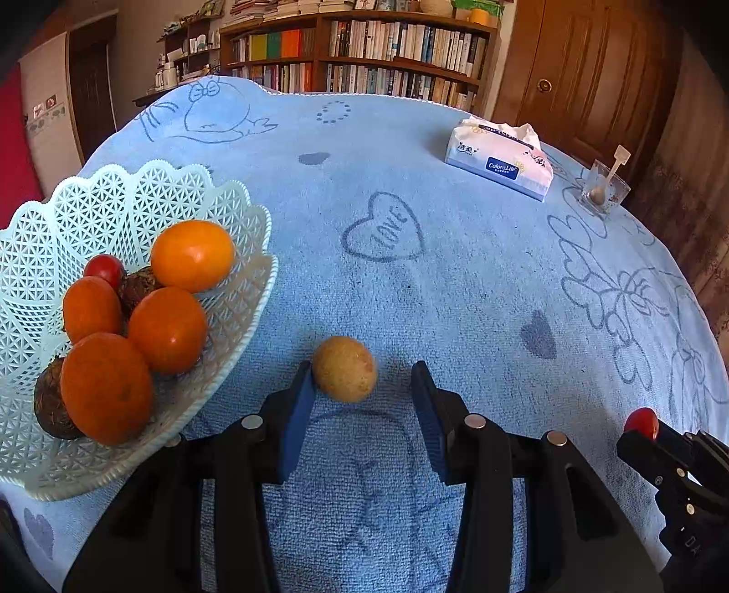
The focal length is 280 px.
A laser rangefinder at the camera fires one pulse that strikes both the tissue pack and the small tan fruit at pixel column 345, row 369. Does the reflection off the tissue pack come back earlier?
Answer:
No
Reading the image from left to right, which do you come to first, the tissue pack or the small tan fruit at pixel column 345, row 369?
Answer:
The small tan fruit
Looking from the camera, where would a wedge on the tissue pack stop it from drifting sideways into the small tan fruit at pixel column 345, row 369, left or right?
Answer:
Left
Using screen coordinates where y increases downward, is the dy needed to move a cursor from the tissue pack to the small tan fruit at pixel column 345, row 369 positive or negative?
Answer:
Positive
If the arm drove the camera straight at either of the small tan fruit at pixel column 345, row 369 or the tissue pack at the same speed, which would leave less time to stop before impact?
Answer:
The small tan fruit
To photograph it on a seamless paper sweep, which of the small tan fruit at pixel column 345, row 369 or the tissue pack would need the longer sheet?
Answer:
The tissue pack
